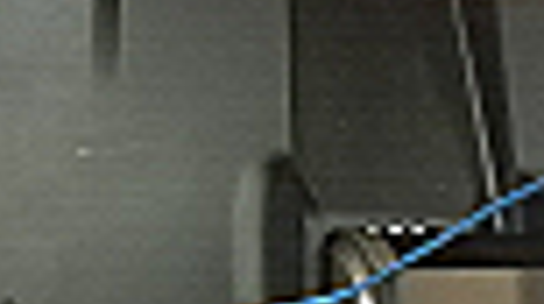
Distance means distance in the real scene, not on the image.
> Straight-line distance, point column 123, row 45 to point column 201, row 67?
54 mm
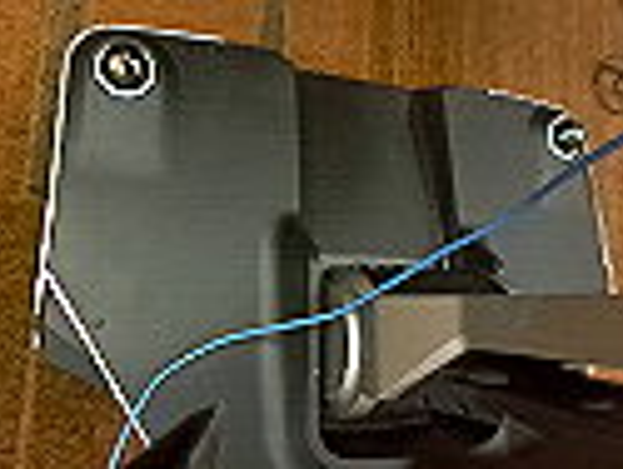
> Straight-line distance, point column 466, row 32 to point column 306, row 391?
831 mm
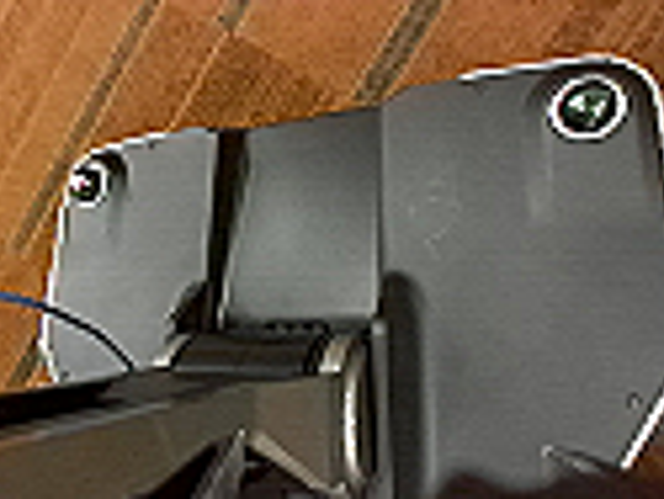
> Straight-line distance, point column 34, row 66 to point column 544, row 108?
1047 mm
